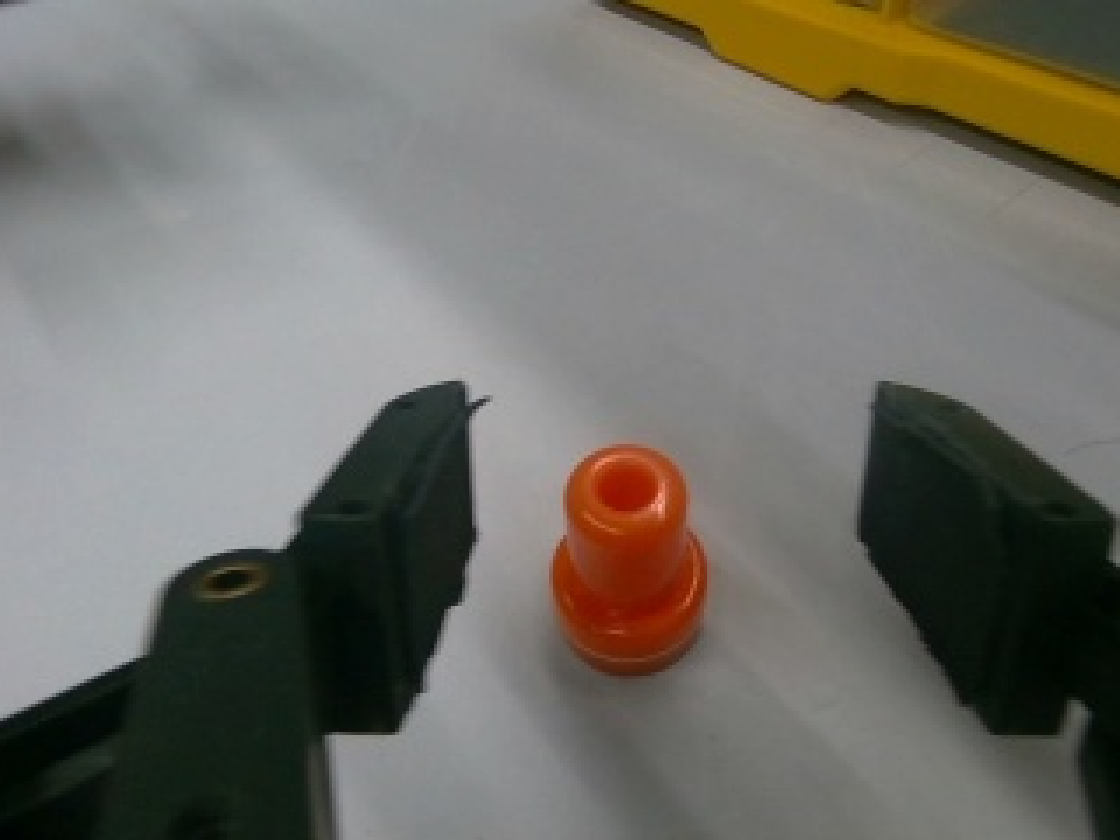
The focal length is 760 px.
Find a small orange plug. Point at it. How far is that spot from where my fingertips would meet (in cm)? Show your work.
Where the fingertips would meet: at (667, 463), depth ≈ 11.2 cm
Small orange plug: at (631, 561), depth ≈ 11.0 cm
Forward = object depth − fingertip depth = 11.0 − 11.2 = -0.2 cm
Right of the fingertips ≈ -0.5 cm
Down from the fingertips ≈ 1.4 cm
Straight-line distance = √(forward² + right² + down²) = √((-0.2)² + (-0.5)² + 1.4²) = 1.5 cm
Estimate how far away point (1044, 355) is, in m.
0.169
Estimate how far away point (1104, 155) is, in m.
0.193
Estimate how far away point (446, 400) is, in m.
0.093
